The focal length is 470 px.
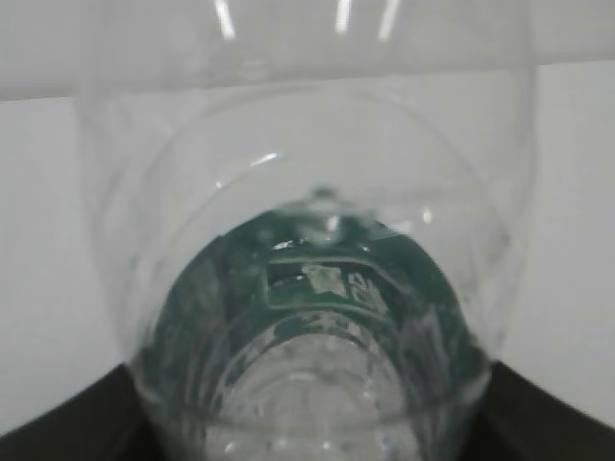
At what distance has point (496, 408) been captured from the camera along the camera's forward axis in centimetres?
7.0

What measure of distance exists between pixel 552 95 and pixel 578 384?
0.252 meters

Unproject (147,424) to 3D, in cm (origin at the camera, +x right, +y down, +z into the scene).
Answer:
(-2.4, 3.1, 7.0)

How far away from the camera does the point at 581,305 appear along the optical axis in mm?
218

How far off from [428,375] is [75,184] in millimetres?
309

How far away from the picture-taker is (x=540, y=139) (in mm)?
323

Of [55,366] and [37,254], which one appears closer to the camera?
[55,366]

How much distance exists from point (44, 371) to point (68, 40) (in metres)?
0.323

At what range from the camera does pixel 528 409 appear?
70 mm

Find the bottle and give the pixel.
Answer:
(307,289)

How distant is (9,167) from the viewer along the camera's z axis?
36.1cm

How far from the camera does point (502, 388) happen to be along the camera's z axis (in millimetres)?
76

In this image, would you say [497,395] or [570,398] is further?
[570,398]

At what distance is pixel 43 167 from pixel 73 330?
6.83 inches

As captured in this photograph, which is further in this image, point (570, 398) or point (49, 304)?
point (49, 304)

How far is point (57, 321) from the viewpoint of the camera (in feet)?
0.789

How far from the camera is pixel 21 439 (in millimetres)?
63

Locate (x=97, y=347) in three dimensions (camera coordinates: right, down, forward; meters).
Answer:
(-0.101, 0.064, 0.226)
